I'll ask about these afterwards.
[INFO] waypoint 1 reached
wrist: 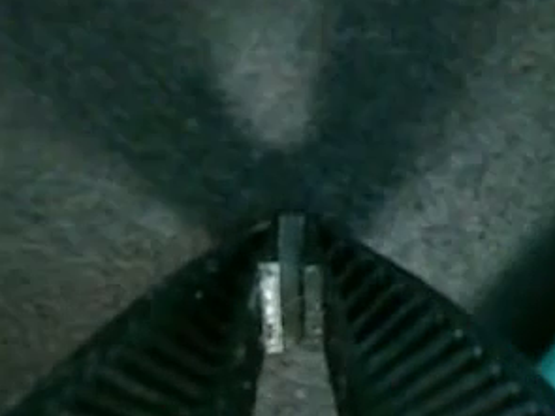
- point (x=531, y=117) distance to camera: 13 cm
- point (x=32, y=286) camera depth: 15 cm
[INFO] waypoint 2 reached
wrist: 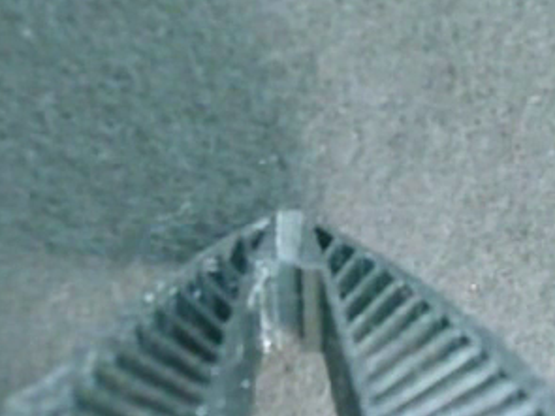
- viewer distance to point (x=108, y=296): 17 cm
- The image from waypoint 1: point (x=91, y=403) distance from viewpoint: 9 cm
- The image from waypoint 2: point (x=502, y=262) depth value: 17 cm
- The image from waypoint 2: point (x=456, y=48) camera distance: 17 cm
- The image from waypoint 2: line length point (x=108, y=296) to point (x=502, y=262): 8 cm
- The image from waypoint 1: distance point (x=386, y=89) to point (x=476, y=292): 4 cm
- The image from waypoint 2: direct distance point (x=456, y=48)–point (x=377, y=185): 3 cm
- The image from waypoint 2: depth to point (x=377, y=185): 17 cm
